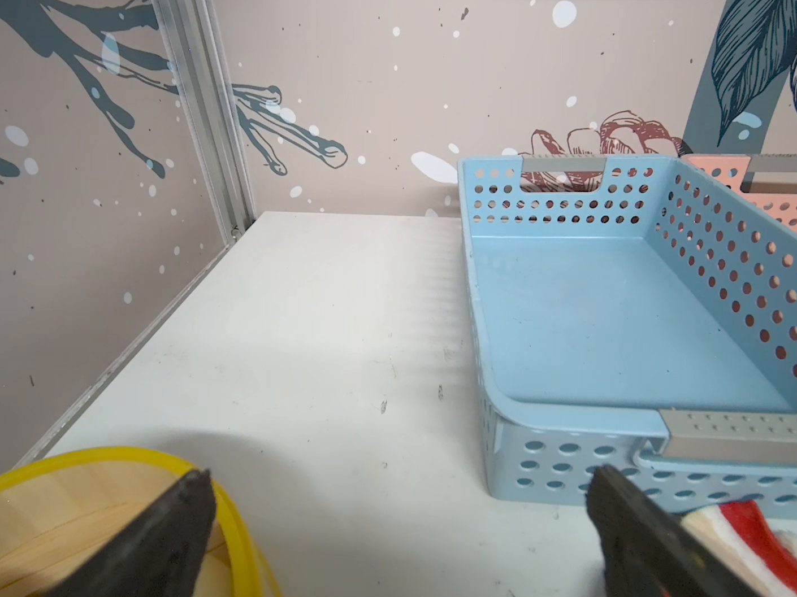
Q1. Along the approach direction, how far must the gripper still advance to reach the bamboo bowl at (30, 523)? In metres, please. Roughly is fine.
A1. Approximately 0.03m.

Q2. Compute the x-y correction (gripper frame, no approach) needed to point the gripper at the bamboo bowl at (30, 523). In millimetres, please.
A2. 153mm to the left, 74mm down.

